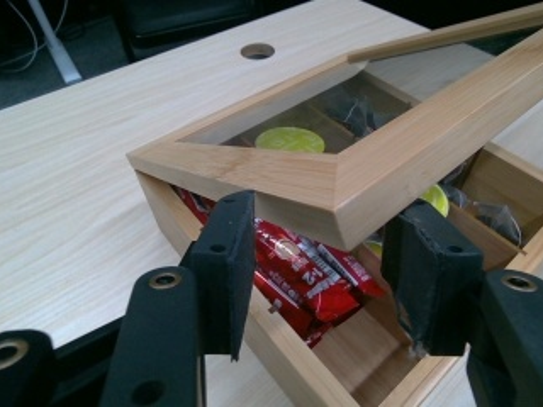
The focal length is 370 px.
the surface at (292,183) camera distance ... 9.9 cm
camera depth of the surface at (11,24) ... 176.1 cm
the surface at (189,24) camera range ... 110.5 cm
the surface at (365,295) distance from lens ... 21.2 cm
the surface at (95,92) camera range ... 47.5 cm
